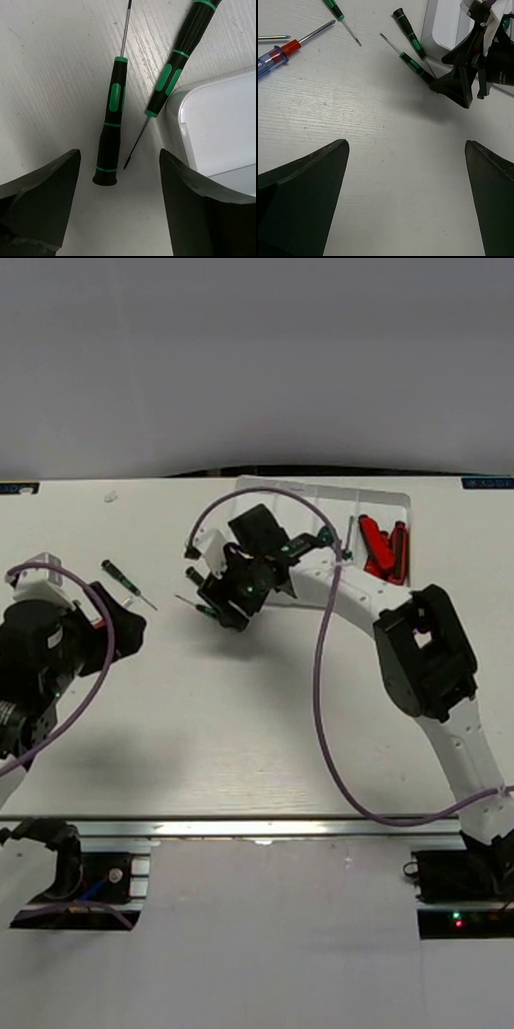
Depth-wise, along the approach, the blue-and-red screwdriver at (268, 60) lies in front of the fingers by 15.6 cm.
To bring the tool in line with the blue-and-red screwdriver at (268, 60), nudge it left.
